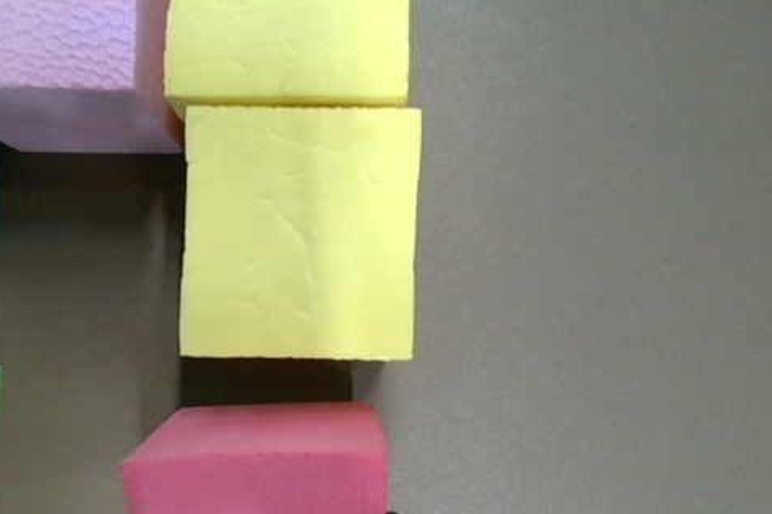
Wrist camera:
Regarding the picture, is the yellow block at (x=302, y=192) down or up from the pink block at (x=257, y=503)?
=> up
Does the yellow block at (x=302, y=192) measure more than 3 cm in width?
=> yes
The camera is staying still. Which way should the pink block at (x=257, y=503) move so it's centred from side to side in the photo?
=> right
